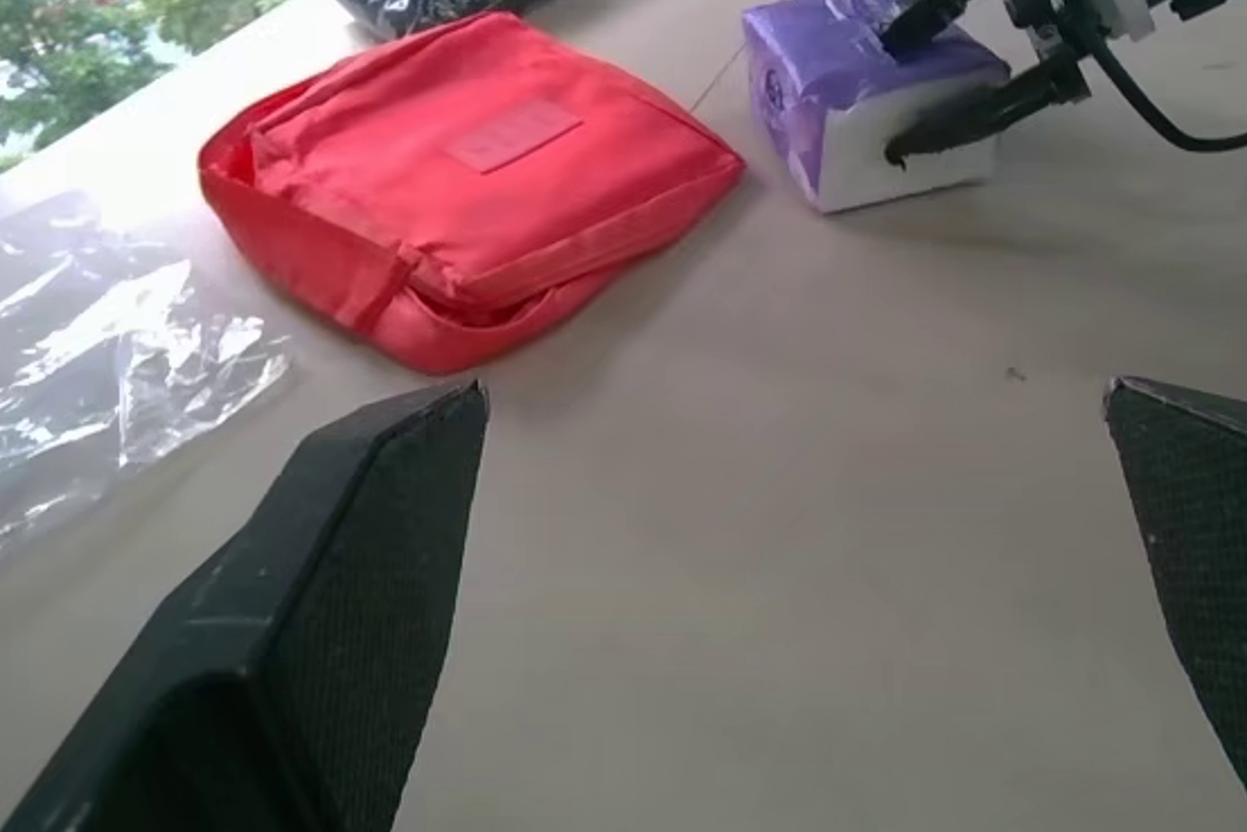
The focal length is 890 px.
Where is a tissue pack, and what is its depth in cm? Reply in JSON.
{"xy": [876, 89], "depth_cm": 37.8}
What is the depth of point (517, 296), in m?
0.377
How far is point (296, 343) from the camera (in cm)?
38.8
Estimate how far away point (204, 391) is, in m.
0.368
